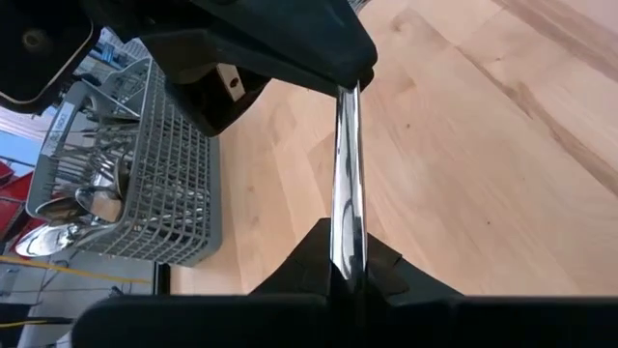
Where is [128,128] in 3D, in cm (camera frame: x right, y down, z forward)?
(-24.2, -6.5, 41.2)

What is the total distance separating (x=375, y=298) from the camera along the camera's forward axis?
2.64 inches

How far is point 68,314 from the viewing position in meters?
3.161

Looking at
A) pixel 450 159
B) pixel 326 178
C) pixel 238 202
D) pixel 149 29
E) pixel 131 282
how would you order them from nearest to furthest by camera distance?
1. pixel 149 29
2. pixel 450 159
3. pixel 326 178
4. pixel 238 202
5. pixel 131 282

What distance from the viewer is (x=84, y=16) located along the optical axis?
0.397ft

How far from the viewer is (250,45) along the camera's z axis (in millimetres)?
98

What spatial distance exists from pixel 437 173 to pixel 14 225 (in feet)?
14.263

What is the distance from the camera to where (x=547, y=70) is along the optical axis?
0.233 m

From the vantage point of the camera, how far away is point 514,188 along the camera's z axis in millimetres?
221

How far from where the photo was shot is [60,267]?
3812 millimetres

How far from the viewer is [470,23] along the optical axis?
0.293 meters

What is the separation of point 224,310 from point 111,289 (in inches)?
133.62

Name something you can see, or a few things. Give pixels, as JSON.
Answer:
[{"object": "slim utensil", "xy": [345, 184]}]

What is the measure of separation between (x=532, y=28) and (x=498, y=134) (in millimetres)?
96

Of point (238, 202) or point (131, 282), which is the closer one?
point (238, 202)

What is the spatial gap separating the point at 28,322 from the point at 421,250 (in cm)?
369.5

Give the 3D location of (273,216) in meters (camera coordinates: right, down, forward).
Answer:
(-0.046, 0.047, 0.379)

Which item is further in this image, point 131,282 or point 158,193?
point 131,282
